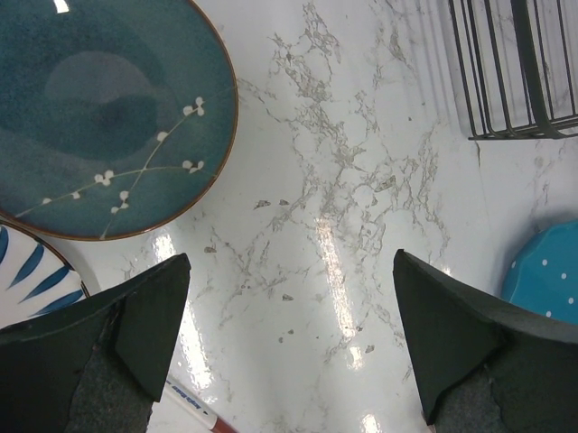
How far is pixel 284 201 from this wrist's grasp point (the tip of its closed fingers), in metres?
0.186

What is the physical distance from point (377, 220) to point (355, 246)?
3.5 cm

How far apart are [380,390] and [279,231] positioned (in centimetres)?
19.9

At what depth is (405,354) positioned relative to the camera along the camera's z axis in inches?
14.59

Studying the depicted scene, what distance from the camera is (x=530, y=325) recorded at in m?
0.075

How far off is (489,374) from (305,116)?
0.289 meters

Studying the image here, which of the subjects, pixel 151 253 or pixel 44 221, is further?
pixel 151 253

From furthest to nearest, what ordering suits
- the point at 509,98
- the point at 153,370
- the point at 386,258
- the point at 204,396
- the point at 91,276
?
the point at 509,98 → the point at 386,258 → the point at 204,396 → the point at 91,276 → the point at 153,370

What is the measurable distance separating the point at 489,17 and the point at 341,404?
0.424m

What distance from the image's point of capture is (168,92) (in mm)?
293

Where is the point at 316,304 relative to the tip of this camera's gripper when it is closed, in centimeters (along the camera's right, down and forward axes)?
(2.4, 6.6, 19.5)

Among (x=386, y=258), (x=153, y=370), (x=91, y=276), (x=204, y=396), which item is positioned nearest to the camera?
(x=153, y=370)

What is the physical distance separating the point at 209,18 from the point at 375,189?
0.717 feet

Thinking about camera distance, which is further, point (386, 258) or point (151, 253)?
point (386, 258)

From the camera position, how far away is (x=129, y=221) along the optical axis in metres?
0.278

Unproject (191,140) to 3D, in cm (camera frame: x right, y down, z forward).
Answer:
(-8.6, -6.5, 29.4)

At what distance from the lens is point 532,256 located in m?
0.379

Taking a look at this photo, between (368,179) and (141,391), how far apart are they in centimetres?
29.0

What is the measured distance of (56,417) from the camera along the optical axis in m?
0.069

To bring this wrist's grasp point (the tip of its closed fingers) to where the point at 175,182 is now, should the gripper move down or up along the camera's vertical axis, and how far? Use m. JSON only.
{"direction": "up", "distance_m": 0.047}

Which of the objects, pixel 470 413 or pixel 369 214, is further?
pixel 369 214

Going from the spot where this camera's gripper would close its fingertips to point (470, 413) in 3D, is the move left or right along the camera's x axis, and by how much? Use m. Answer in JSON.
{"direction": "right", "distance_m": 0.045}

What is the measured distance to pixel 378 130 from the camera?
13.85 inches

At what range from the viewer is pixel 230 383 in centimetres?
32.8

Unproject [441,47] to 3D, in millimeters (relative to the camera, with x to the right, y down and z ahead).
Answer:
(153, -177, 364)

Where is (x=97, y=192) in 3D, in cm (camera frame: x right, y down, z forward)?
(-15.6, -2.0, 28.0)

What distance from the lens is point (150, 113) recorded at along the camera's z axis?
29.2cm
